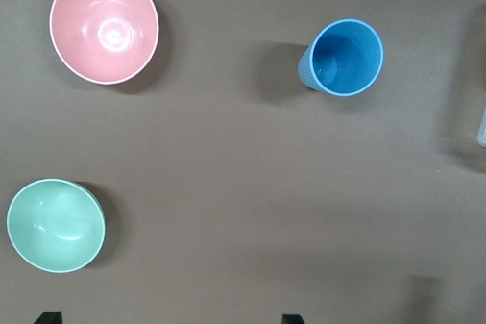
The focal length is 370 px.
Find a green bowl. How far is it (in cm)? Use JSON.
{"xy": [56, 224], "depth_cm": 55.8}
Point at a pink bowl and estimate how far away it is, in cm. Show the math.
Pixel: (105, 24)
Edges: (50, 26), (158, 26)
Size in pixels = 158 - 50 = 108 px
Physical size ≈ 13.6 cm
Depth = focal length · physical size / size in pixels = 370 · 13.6 / 108 = 46.6 cm
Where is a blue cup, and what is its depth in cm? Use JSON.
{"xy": [342, 62], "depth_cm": 49.7}
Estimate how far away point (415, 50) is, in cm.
51.2
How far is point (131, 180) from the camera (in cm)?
55.1
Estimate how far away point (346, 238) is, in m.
0.564
